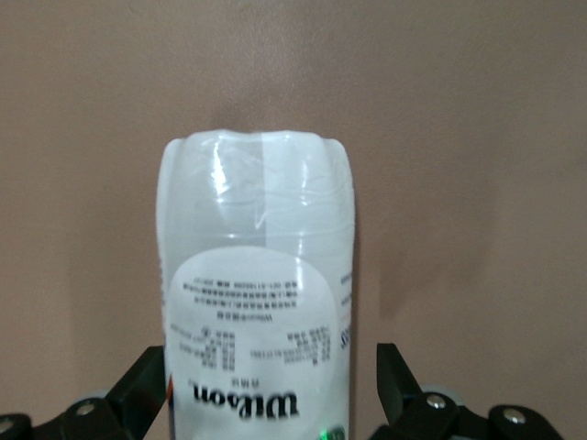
Prompt: So how far away from us is the can seen at column 256, row 276 in this picture? A rough figure will do. Answer in a sentence.
Response: The camera sees the can seen at column 256, row 276 at a depth of 5 inches.

Prompt: Gripper needs to face the can seen at column 256, row 276. What's the shift across and up/down? A rough figure will do. Answer in a sentence.
Response: Lining up the fingers on the can seen at column 256, row 276 means moving them 0 inches left and 2 inches up.

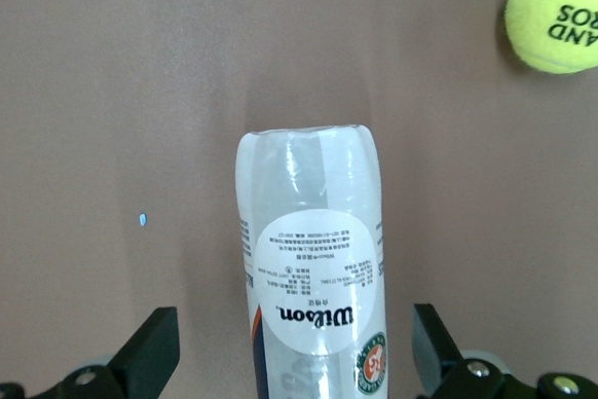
Prompt: So how far away from us is the can seen at column 314, row 278 in this picture? A rough figure will do. Answer in a sentence.
Response: The camera sees the can seen at column 314, row 278 at a depth of 7 inches.

